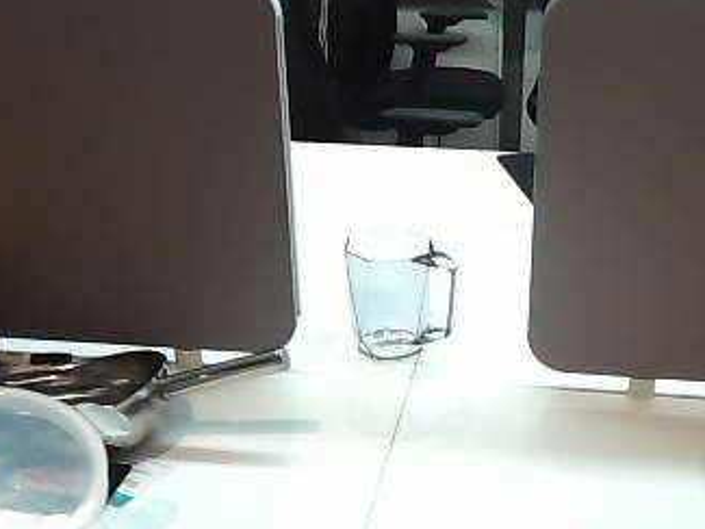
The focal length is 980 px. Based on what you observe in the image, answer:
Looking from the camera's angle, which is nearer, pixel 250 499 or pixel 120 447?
pixel 250 499

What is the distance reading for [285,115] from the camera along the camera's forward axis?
77.9 cm

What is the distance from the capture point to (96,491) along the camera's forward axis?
1.947ft

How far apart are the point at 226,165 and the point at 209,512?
0.860 ft

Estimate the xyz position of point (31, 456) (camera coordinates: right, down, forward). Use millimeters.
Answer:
(-200, 121, 651)

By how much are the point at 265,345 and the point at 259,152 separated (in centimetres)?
17.1

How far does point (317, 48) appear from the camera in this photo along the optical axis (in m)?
2.789

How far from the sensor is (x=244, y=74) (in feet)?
2.470

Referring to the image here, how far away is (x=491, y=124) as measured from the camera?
10.580 ft

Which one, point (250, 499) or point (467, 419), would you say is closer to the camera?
point (250, 499)

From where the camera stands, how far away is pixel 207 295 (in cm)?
83.6

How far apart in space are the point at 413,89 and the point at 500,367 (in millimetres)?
2440

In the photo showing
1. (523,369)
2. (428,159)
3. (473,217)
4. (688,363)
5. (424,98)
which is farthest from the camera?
(424,98)

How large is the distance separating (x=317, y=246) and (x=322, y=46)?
6.006 feet

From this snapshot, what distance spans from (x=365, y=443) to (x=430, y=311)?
175 mm

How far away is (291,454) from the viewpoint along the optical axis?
2.546 feet

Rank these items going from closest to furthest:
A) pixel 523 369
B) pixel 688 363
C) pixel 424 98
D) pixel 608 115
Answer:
pixel 608 115, pixel 688 363, pixel 523 369, pixel 424 98

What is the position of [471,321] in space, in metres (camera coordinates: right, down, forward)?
(0.119, 0.058, 0.977)

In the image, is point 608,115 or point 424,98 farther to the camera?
point 424,98

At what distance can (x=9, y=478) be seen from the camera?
0.654 metres

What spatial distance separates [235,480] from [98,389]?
0.131 m

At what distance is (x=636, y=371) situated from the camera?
806 millimetres

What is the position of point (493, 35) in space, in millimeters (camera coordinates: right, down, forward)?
(515, -838, 3595)
